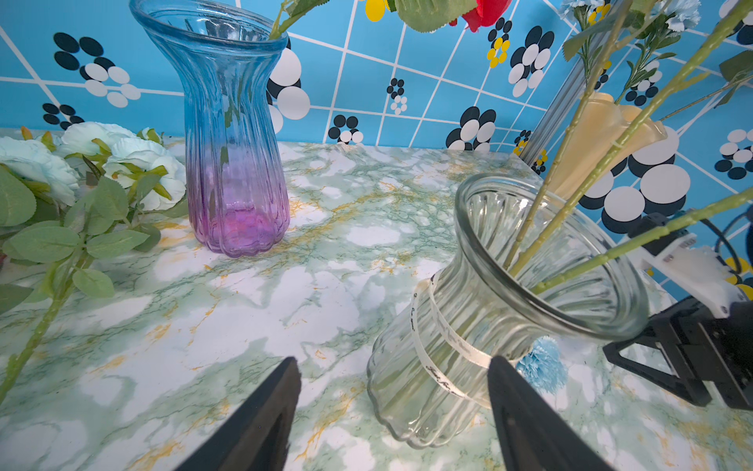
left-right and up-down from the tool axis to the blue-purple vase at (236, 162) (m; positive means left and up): 0.15, 0.02
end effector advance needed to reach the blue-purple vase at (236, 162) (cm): 19
